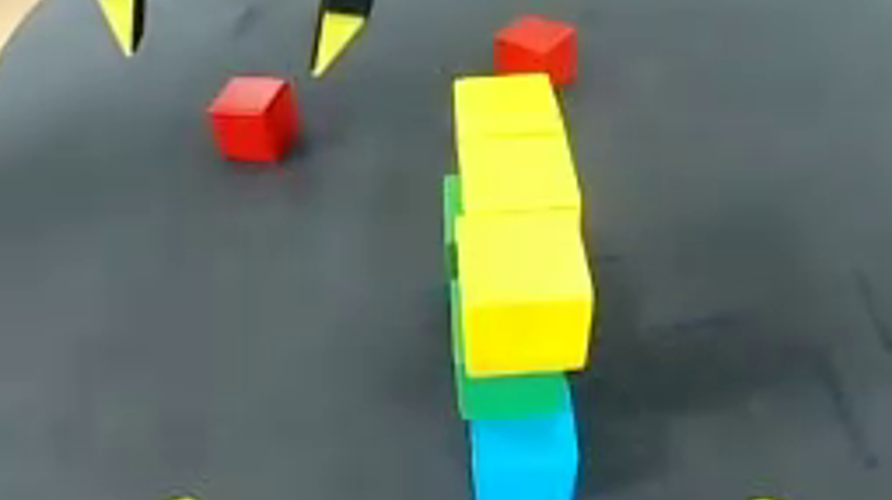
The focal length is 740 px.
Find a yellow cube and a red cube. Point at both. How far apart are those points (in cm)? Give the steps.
Yellow cube: at (522, 263), depth ≈ 17.5 cm
Red cube: at (529, 50), depth ≈ 35.6 cm
Offset in the image plane ≈ 10.4 cm
Depth offset = 35.6 − 17.5 = 18.1 cm
Total distance = √(offset in the image plane² + depth offset²) = √(10.4² + 18.1²) = 20.9 cm
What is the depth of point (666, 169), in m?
0.330
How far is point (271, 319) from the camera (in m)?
0.274
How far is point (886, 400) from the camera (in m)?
0.241
